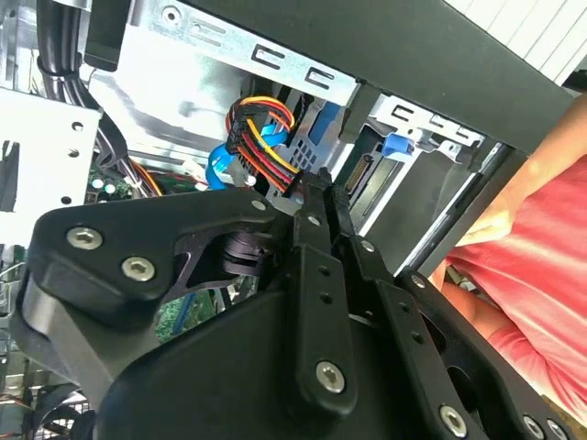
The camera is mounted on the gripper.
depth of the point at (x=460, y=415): 6.7 cm
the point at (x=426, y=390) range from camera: 6.8 cm
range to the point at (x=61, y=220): 7.0 cm
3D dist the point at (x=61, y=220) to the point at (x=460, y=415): 8.4 cm
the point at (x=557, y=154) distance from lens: 49.9 cm
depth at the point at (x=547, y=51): 41.0 cm
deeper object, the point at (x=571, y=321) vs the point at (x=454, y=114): The point at (x=571, y=321)
